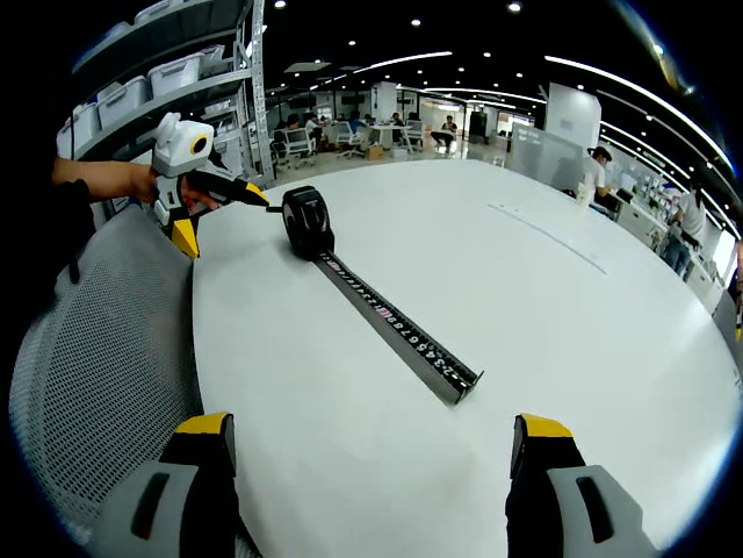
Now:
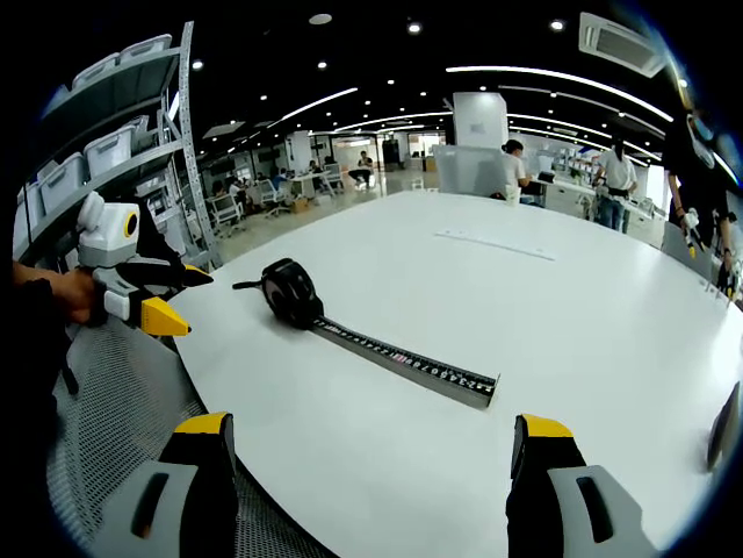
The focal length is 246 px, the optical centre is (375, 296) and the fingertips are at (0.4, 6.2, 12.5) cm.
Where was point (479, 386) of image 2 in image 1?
[455, 376]
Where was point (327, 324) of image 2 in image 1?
[331, 260]
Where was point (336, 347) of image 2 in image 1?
[330, 284]
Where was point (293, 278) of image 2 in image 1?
[306, 204]
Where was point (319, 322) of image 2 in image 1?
[325, 256]
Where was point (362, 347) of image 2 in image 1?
[354, 290]
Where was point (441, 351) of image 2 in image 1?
[437, 326]
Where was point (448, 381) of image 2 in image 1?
[423, 357]
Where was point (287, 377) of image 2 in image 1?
[272, 301]
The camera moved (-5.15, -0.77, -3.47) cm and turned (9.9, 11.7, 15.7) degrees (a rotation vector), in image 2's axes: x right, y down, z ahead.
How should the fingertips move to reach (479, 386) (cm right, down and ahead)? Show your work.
Same point in image 1: (455, 376)
Lens distortion: too large to triangulate
Depth ≈ 19.8 cm
Right of the camera ≈ 9.4 cm
Down from the camera ≈ 8.1 cm
Offset = (right, down, depth) - fingertips = (9.4, 8.1, 19.8) - (0.4, 6.2, 12.5) = (9.0, 1.9, 7.3) cm
Between the fingers? no
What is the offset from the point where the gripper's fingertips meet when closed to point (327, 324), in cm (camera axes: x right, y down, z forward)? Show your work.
Same point in image 1: (331, 260)
Lens distortion: small
Corrected for the turn = (331, 260) rotated by (-9.9, -11.7, -15.7) degrees = (275, 323)
Shift in x = 275 - 327 = -52 px
Pixels from centre = 275 - 375 = -100 px
Depth = (focal length × move right - pixels from centre × move ahead) / shift = (246 × (-5.15) - (-100) × (-3.47)) / (-52) = (-1266.9 - 347) / (-52) = -1613.9 / (-52) = 31.0 cm
Right of the camera = (x - centre x) × depth / focal length = (327 - 375) × 31.0 / 246 = -6.0 cm
Down from the camera = (y - centre y) × depth / focal length = (324 - 296) × 31.0 / 246 = 3.5 cm
Offset = (right, down, depth) - fingertips = (-6.0, 3.5, 31.0) - (0.4, 6.2, 12.5) = (-6.4, -2.7, 18.5) cm
Between the fingers? no
